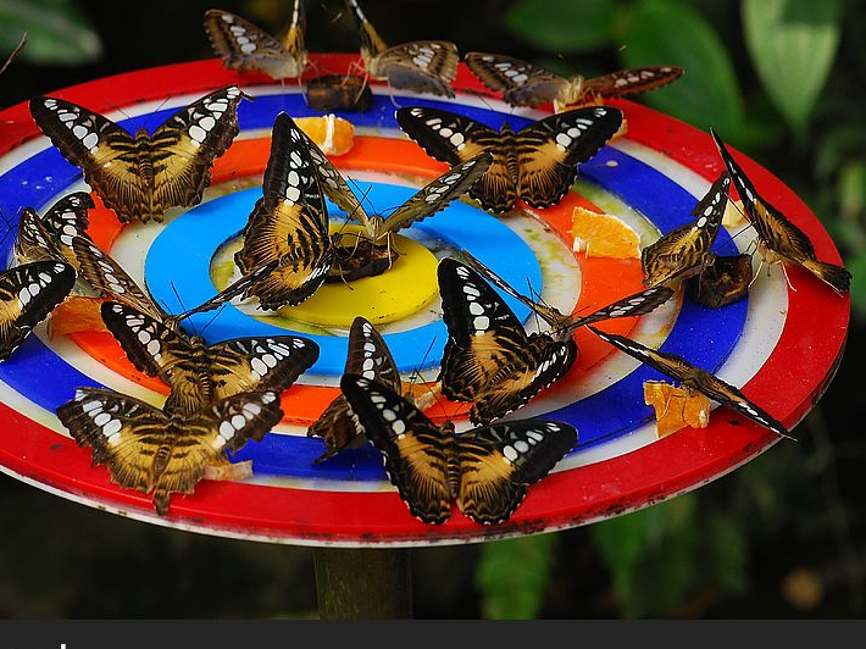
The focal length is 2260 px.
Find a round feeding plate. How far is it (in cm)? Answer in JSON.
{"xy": [354, 480], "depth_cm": 84.7}
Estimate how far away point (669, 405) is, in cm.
88.1
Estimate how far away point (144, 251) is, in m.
0.997
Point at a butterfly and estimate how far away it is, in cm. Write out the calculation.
Location: (455, 456)
Opposite edges: (348, 403), (540, 478)
Apparent size = sqrt((540 - 348)**2 + (478 - 403)**2) = 206 px
True size ~ 7.6 cm
Depth = focal length * true size / apparent size = 2260 * 7.6 / 206 = 83.4 cm
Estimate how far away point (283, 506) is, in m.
0.828
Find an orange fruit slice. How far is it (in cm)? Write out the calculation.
Location: (603, 236)
Opposite edges: (572, 223), (639, 251)
Apparent size = sqrt((639 - 572)**2 + (251 - 223)**2) = 73 px
True size ~ 3.2 cm
Depth = focal length * true size / apparent size = 2260 * 3.2 / 73 = 99.1 cm
